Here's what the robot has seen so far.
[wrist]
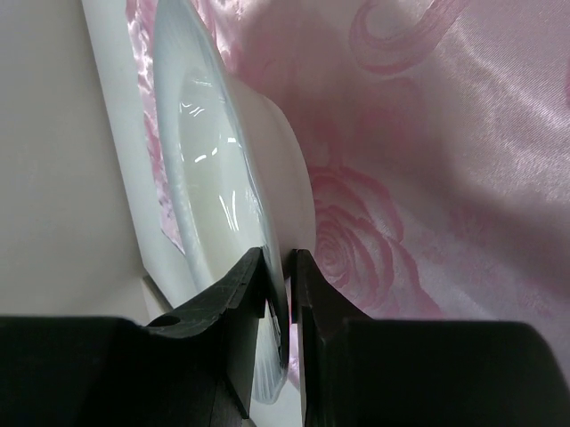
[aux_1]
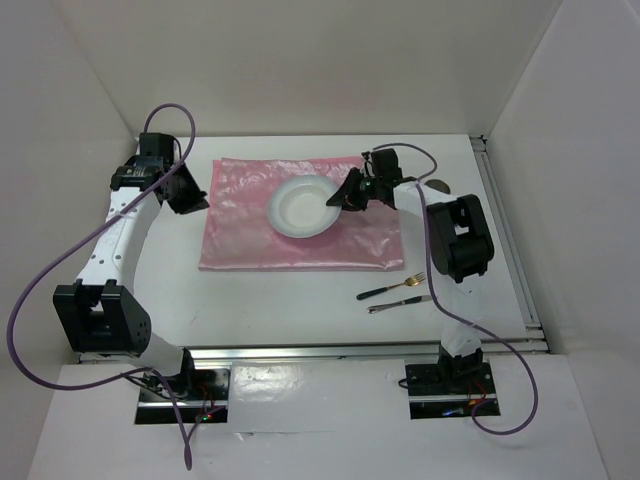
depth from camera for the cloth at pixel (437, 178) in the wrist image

14.1cm

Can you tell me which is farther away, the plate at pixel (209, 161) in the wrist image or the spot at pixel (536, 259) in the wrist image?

the plate at pixel (209, 161) in the wrist image

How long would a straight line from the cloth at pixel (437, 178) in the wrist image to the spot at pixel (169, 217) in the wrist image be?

38.9cm

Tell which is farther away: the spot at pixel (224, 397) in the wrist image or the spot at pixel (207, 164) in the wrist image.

the spot at pixel (207, 164) in the wrist image

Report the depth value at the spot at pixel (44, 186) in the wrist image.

62.8cm

